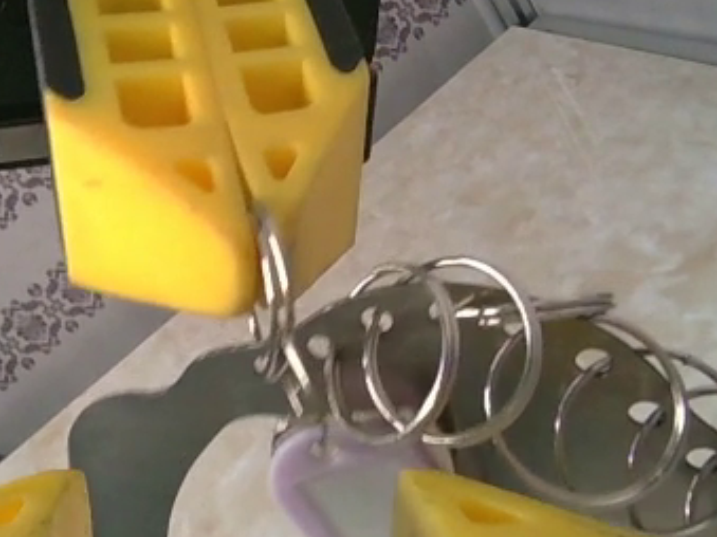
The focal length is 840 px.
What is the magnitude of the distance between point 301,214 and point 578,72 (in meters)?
0.684

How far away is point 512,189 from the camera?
0.686 m

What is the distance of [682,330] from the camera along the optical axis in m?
0.512

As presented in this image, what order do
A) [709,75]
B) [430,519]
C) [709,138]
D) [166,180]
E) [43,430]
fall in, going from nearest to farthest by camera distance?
[430,519] < [166,180] < [709,138] < [709,75] < [43,430]

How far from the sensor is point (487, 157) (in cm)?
73.4

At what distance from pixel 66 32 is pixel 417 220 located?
2.000ft

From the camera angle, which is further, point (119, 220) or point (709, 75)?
point (709, 75)

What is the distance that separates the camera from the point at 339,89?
12.7 centimetres

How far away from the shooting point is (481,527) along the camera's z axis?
7.9 centimetres

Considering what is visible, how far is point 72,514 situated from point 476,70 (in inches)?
31.66

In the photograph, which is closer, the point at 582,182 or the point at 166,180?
the point at 166,180

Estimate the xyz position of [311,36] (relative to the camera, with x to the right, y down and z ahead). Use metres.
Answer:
(-0.008, -0.037, 0.132)

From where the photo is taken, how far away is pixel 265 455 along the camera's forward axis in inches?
24.41

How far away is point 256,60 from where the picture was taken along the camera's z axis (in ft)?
0.416

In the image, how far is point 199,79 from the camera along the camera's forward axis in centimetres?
12.2

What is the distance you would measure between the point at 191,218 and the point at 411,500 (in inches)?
1.83

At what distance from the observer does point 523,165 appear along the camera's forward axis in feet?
2.288

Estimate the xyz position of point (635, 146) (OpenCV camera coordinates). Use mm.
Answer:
(202, -91, 643)

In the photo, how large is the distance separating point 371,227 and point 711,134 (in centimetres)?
27.9

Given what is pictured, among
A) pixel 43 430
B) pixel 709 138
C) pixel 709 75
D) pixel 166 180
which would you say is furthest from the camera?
pixel 43 430

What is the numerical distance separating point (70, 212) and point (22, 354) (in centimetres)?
77.0

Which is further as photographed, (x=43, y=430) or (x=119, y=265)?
(x=43, y=430)

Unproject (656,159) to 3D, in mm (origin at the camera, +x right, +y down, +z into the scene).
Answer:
(210, -79, 622)
